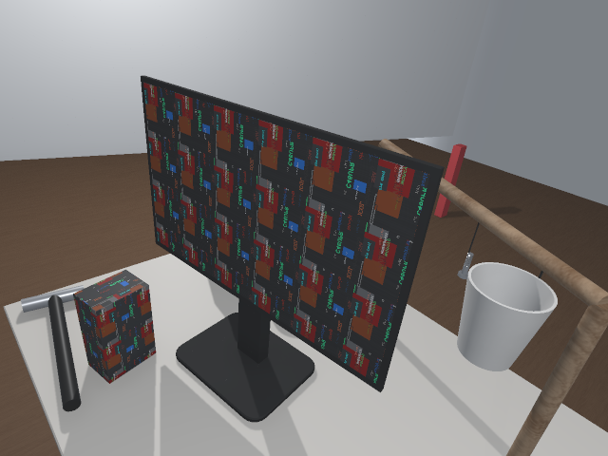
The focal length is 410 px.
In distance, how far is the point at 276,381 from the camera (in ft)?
2.330

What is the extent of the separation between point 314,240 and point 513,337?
251mm

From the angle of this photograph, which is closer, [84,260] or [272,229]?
[272,229]

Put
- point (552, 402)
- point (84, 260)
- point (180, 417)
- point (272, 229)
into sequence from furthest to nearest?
point (84, 260)
point (180, 417)
point (272, 229)
point (552, 402)

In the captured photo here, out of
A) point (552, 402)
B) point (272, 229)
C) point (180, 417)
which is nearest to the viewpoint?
point (552, 402)

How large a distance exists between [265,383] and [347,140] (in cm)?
45.8

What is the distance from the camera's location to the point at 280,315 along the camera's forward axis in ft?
2.084

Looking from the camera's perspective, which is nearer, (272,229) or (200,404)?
(272,229)

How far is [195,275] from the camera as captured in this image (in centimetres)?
96.9

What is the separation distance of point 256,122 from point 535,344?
7.061 ft

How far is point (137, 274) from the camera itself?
37.55 inches

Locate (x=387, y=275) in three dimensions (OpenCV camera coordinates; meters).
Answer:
(0.098, 0.055, 0.480)

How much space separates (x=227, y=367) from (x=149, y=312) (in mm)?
168

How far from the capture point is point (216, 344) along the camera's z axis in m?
0.772

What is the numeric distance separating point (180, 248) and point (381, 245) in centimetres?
43.3

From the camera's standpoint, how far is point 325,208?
0.507m

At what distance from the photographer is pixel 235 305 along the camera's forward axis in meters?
0.890

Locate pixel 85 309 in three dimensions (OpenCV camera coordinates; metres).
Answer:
(-0.337, 0.125, 0.629)

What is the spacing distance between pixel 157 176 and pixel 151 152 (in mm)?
43

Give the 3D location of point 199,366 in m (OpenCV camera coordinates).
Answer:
(-0.185, 0.245, 0.723)

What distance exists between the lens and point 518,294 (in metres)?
0.462

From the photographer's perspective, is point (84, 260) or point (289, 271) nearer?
point (289, 271)

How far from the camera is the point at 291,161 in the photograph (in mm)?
518
